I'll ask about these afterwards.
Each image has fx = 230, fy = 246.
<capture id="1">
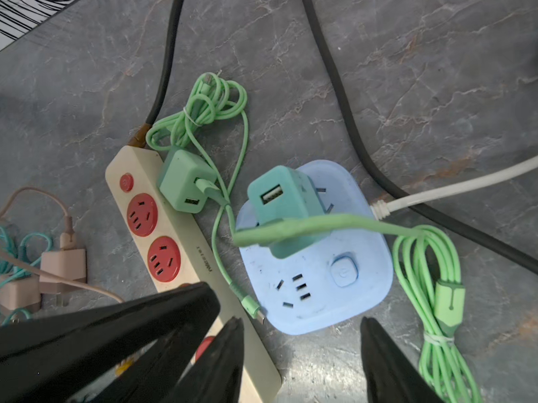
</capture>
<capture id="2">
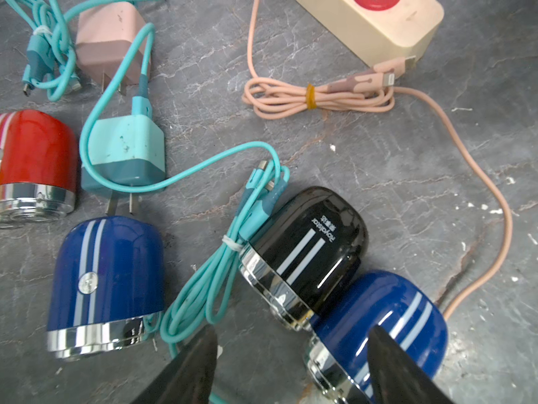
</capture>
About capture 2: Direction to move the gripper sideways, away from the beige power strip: left.
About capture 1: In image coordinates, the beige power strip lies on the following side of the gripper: left.
